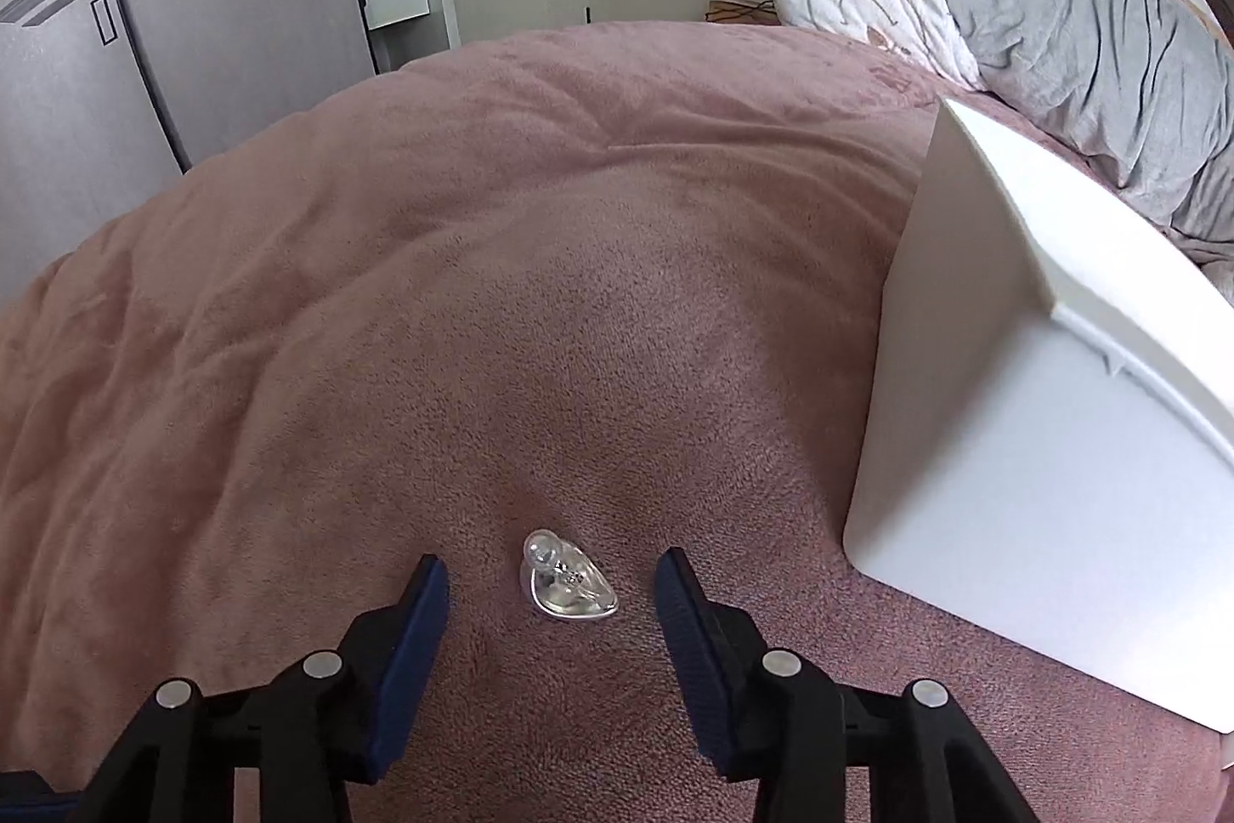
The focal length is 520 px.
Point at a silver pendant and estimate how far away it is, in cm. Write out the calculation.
Position in the image: (565, 586)
Edges: (526, 539), (593, 619)
Apparent size = √((593 - 526)² + (619 - 539)²) = 104 px
Physical size ≈ 2.6 cm
Depth = focal length · physical size / apparent size = 520 · 2.6 / 104 = 13.0 cm
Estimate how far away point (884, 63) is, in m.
0.42
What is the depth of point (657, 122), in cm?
25.1
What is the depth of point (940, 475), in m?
0.08
